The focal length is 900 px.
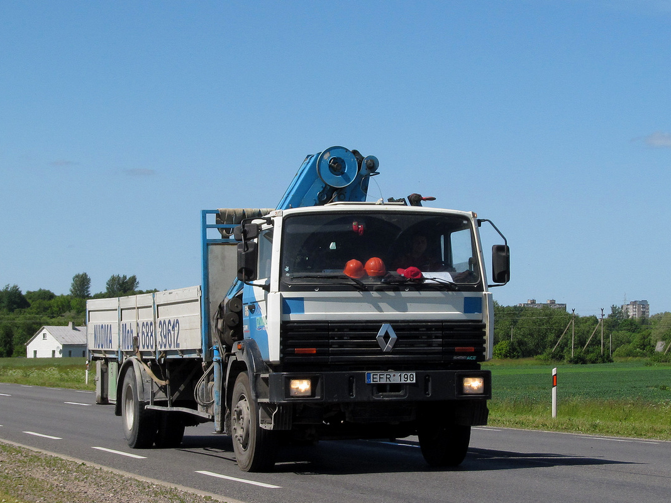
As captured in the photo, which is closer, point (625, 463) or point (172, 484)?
point (172, 484)

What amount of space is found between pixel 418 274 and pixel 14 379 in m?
45.7

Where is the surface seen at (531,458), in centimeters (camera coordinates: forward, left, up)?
(1146, -251, -265)

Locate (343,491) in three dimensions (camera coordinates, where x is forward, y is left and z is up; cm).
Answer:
(848, -7, -227)

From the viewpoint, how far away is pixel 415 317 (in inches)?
361

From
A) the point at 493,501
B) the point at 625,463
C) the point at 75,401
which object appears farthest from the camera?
the point at 75,401

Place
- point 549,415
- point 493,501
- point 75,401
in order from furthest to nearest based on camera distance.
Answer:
point 75,401 > point 549,415 > point 493,501

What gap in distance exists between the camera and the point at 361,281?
9143 millimetres

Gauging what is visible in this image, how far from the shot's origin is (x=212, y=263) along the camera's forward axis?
11.4m

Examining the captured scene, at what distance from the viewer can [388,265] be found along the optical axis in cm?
939

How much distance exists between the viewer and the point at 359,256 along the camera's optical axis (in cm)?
936

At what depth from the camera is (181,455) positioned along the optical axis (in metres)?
12.3

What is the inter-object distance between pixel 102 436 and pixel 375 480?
773 cm

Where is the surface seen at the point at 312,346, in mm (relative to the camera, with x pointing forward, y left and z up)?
(8936, 226, -945)

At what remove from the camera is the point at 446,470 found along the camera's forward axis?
10.0 metres

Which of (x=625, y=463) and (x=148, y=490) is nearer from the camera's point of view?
(x=148, y=490)

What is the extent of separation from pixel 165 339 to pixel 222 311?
6.43ft

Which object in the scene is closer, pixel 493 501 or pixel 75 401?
pixel 493 501

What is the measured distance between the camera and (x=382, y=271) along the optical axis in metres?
9.29

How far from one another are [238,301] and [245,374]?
99 centimetres

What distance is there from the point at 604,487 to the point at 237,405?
3.92 metres

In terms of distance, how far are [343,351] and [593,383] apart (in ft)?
155

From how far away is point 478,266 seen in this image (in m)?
9.64
